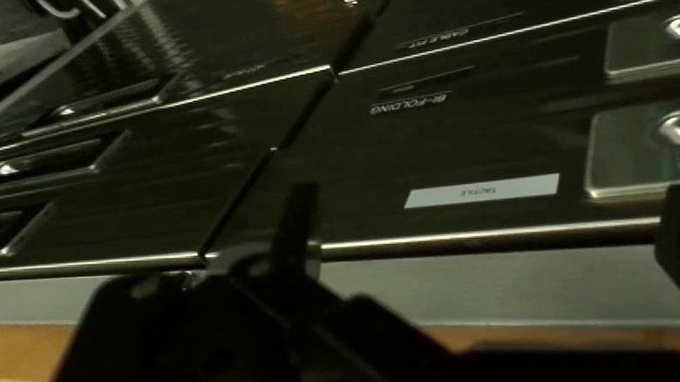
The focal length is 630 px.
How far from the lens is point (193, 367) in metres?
0.115

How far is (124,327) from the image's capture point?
98 mm

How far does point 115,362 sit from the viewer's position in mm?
91

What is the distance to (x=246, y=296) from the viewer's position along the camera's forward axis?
109 millimetres

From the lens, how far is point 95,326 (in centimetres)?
9.7

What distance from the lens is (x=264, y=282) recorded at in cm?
11.1
